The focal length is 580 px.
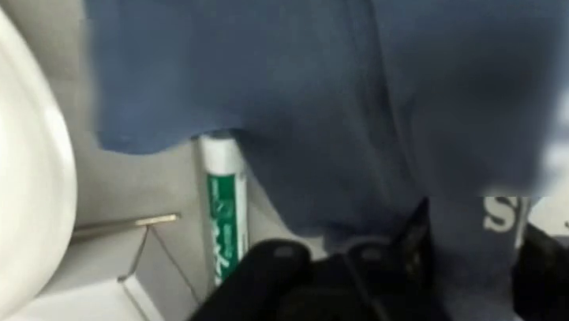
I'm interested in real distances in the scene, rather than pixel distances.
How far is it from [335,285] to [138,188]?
0.181 meters

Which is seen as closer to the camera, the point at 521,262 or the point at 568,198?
the point at 521,262

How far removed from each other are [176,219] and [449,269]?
0.187m

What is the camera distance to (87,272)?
0.874ft

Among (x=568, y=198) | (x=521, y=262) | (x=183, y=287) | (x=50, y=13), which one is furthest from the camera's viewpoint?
(x=183, y=287)

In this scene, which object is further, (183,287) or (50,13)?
(183,287)

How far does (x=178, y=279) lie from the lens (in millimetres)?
298

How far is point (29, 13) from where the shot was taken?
23.4cm

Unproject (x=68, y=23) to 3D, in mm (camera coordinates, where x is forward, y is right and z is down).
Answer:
(234, -83, -53)

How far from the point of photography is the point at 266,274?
0.118 metres

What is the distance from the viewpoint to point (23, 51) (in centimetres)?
20.8

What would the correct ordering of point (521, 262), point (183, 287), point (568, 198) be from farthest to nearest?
1. point (183, 287)
2. point (568, 198)
3. point (521, 262)

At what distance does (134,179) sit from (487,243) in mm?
182

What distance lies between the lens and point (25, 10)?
23.3 centimetres

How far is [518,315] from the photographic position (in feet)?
0.415

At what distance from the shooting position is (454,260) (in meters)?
0.121

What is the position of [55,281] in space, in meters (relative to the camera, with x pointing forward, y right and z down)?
(0.269, -0.100, 0.054)

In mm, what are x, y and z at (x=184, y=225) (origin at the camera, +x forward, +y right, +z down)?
(287, -48, 31)

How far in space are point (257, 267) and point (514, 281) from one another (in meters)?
0.058

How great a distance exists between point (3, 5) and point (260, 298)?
0.181 m

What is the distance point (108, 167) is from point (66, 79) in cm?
4.4

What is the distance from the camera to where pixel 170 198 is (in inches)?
10.97

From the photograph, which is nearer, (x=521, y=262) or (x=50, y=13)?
(x=521, y=262)
